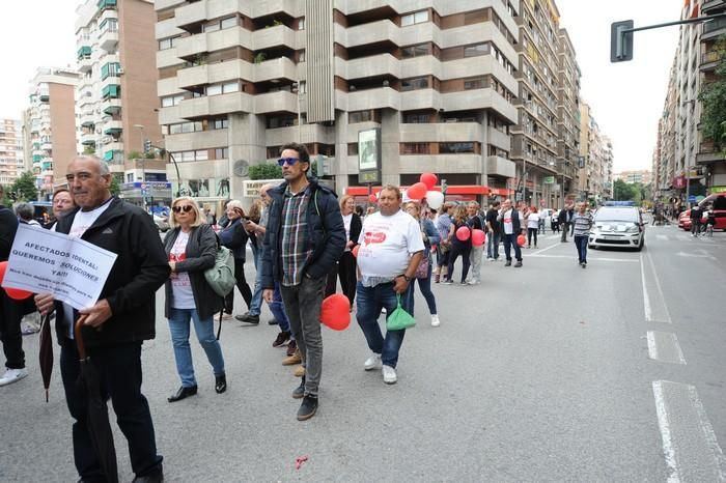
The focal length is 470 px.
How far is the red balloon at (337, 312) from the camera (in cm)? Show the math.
Edge pixels: (336, 293), (336, 331)
Real size ≈ 31.3 cm
Size in the image = 331 - 293 = 38 px
Depth = focal length * real size / size in the image = 470 * 31.3 / 38 = 387.1 cm
